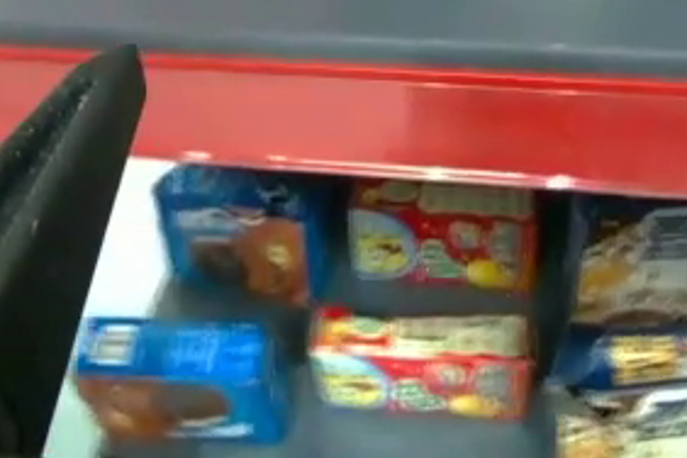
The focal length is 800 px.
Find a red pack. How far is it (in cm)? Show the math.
Pixel: (442, 232)
Endpoints: (348, 225), (535, 242)
Size in the image = sqrt((535 - 348)^2 + (242 - 225)^2) = 188 px
True size ≈ 15.9 cm
Depth = focal length * true size / size in the image = 800 * 15.9 / 188 = 67.7 cm
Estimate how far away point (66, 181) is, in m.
0.09
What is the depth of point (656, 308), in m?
0.65
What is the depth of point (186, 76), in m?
0.29
